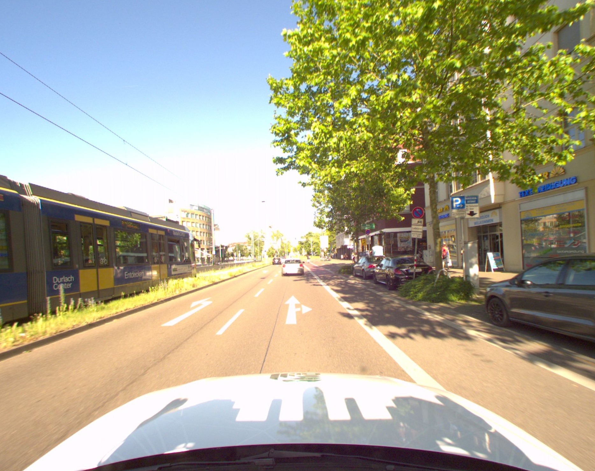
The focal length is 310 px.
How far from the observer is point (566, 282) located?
487 centimetres

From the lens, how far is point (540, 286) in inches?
207

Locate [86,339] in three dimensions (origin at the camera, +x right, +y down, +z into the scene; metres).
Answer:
(-3.98, 1.94, 5.62)

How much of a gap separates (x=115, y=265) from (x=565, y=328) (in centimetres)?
1128

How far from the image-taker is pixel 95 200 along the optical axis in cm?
957

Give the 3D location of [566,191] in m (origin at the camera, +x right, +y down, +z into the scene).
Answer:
(10.98, -1.72, 13.00)

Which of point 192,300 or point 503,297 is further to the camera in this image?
point 192,300

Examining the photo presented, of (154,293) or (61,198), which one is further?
(154,293)

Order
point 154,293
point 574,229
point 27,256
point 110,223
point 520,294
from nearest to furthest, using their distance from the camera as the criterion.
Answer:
point 520,294, point 27,256, point 110,223, point 154,293, point 574,229

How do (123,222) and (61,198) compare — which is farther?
(123,222)

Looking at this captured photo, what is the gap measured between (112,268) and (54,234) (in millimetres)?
2457

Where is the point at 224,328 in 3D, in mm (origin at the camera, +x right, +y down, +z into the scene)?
(-1567, 1966, 6406)

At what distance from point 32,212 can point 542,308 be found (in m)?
10.3

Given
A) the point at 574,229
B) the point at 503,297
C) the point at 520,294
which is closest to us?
the point at 520,294

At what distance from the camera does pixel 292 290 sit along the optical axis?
43.2ft

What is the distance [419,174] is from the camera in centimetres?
831

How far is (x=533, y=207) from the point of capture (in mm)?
14832

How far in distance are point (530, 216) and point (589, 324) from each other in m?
13.0

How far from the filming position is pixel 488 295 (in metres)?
6.55

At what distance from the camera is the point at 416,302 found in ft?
32.1

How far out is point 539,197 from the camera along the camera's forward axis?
572 inches

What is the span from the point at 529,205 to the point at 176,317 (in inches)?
644

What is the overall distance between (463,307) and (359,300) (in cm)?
311
